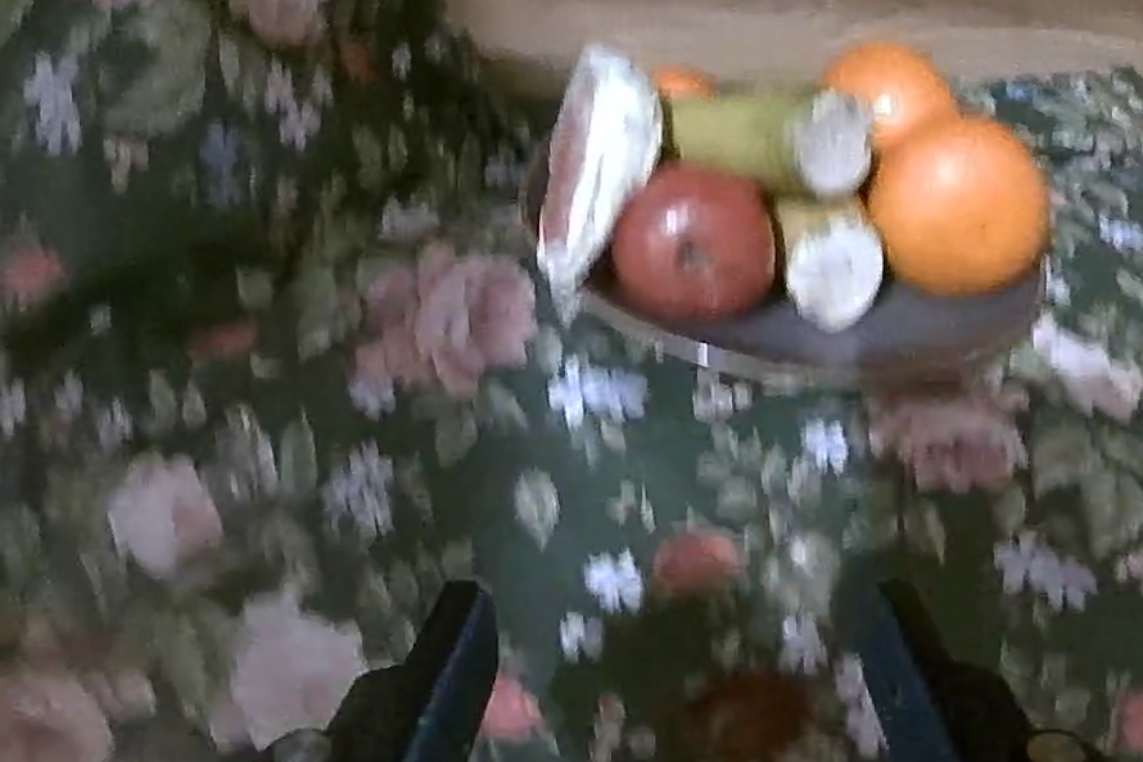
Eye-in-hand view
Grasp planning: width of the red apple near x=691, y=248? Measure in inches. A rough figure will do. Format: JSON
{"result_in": 2}
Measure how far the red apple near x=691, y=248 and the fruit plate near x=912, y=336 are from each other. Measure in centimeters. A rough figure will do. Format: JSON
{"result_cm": 8}
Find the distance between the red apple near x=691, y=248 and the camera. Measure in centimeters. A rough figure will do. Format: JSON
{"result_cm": 23}
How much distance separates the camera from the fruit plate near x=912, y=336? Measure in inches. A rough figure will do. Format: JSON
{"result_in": 10}
